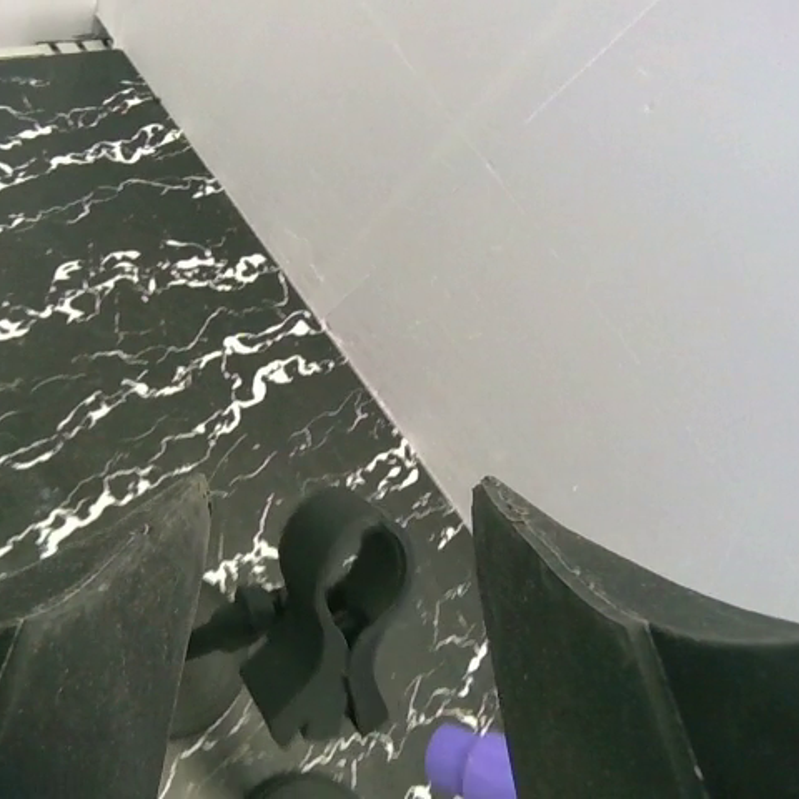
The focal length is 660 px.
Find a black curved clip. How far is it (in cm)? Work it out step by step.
Location: (308, 678)
Edge pixels: (307, 737), (349, 491)
Size in the image = √((349 - 307)² + (737 - 491)²) = 250 px
Physical size ≈ 9.8 cm
Depth = focal length × physical size / size in the image = 660 × 9.8 / 250 = 25.9 cm
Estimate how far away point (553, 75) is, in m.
0.43
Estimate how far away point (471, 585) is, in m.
0.61
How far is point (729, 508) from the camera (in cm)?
47.3
